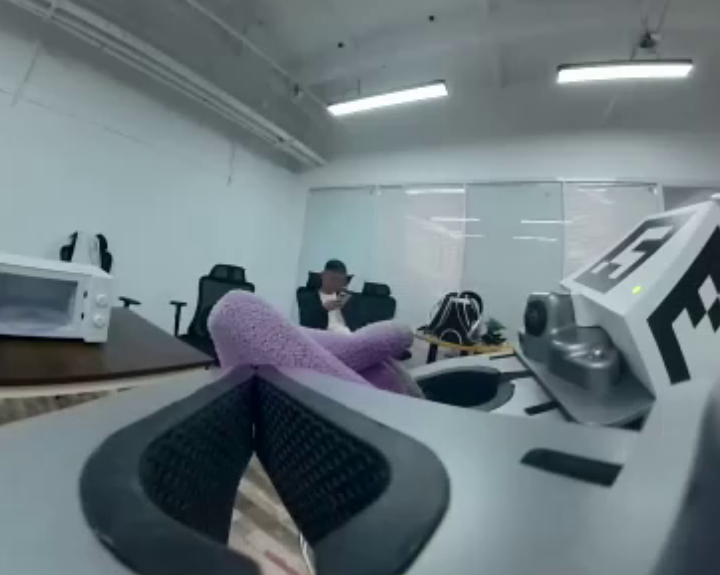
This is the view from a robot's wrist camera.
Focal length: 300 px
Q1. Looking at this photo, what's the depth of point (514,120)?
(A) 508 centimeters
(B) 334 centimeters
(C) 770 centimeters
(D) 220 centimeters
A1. B

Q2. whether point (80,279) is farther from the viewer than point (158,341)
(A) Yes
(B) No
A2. B

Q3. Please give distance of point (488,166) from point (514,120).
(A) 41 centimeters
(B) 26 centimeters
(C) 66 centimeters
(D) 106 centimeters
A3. C

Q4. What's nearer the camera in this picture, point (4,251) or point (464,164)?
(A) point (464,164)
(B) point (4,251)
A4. B

